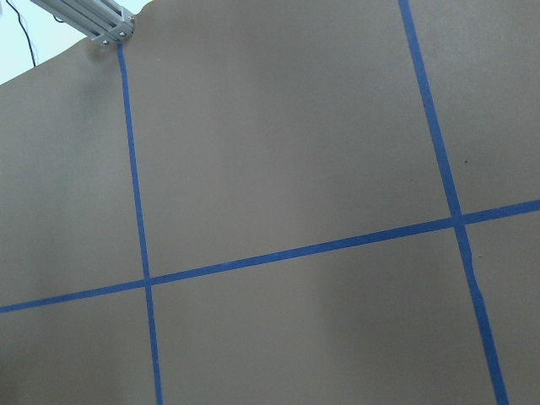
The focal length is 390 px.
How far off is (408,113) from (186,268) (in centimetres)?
33.1

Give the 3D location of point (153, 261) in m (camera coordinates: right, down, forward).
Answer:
(-0.159, 0.083, 0.531)

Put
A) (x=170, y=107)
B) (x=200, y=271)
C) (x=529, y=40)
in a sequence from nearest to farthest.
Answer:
(x=529, y=40)
(x=200, y=271)
(x=170, y=107)

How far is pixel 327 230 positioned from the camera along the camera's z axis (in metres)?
0.443

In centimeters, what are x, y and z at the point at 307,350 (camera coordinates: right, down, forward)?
(4.2, 16.8, 43.6)

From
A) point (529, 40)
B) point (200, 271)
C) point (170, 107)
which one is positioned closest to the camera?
point (529, 40)

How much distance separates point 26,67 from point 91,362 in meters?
0.662

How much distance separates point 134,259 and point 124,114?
216 mm

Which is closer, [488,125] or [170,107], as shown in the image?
[488,125]

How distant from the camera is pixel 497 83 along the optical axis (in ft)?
1.288

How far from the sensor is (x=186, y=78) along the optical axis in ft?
1.784

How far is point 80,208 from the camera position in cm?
59.5

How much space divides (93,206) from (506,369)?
557 millimetres

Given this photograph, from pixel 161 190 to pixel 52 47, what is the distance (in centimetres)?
52.1

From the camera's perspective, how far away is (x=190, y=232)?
51.4 cm

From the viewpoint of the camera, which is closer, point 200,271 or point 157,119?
point 200,271

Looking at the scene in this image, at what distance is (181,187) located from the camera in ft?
1.728

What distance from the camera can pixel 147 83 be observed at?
57.1cm

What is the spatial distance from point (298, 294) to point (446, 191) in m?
0.196

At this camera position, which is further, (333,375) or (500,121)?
(333,375)

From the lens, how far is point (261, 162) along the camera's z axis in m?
0.485

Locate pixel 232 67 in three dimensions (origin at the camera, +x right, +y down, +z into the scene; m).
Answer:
(-0.050, -0.178, 0.517)

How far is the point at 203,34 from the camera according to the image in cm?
54.0
